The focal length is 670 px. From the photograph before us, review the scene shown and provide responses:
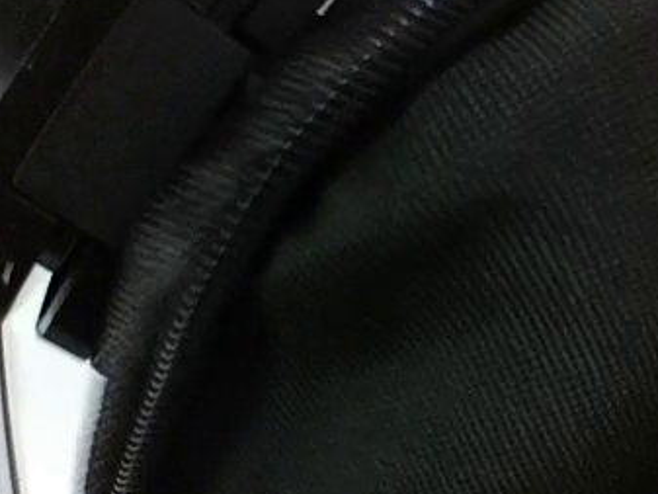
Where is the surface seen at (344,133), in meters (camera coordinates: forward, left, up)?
(0.089, -0.002, 0.015)

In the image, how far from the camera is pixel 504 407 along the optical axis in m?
0.092

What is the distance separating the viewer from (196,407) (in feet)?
0.298

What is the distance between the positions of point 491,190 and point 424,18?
25 mm

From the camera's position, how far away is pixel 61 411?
1.272 feet

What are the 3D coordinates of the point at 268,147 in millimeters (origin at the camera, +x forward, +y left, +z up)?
(88, 8, 13)

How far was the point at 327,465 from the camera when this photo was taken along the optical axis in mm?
94

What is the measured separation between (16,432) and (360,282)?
1.315ft

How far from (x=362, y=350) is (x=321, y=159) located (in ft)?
0.090

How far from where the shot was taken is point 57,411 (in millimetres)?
390

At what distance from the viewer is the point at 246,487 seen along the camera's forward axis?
0.094m

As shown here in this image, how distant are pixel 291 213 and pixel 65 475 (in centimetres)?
34.5

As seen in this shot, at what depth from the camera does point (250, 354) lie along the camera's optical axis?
9.4 cm

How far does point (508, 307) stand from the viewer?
92mm

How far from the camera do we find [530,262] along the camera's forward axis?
9.1 centimetres

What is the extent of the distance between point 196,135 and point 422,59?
0.110ft

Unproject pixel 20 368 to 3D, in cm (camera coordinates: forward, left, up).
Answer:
(42.8, 21.4, -8.1)

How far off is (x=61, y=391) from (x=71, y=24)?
1.169 ft
